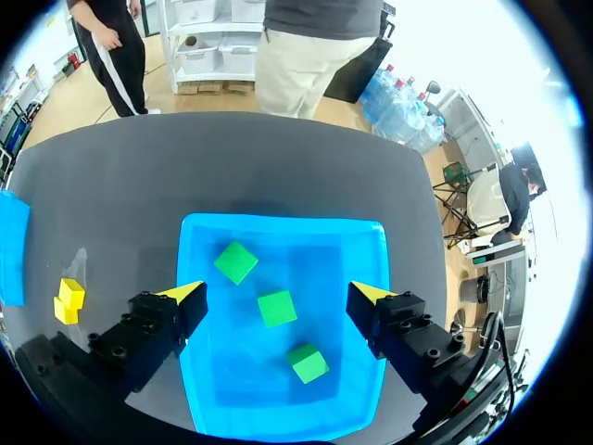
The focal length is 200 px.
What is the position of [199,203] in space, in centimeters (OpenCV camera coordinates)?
(-9.6, -1.5, 20.7)

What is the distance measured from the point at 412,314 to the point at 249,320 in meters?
0.16

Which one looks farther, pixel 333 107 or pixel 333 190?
pixel 333 107

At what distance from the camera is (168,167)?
0.697 ft

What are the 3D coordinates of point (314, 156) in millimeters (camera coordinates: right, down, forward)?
(40, -81, 253)

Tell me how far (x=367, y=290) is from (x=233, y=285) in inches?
5.34

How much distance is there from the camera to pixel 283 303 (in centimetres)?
15.7

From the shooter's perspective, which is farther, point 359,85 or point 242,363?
point 359,85

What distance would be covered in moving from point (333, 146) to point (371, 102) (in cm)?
134.7

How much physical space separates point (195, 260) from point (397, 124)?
1384mm

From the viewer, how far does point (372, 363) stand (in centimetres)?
12.5

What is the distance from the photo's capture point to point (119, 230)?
0.582 feet

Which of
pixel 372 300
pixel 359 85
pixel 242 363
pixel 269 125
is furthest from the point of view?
pixel 359 85

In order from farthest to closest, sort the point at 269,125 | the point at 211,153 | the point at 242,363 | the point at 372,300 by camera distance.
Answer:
1. the point at 269,125
2. the point at 211,153
3. the point at 242,363
4. the point at 372,300

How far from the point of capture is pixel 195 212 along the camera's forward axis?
20.4 centimetres

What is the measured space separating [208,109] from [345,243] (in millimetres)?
1287

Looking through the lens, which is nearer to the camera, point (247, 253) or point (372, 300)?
point (372, 300)

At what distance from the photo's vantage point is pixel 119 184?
0.19 m

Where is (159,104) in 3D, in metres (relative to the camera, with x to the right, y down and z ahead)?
(-0.914, -0.824, 1.043)

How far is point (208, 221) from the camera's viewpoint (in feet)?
0.44

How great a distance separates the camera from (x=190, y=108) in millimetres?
1075

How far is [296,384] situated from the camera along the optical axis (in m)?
0.16

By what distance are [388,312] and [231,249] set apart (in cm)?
14.0
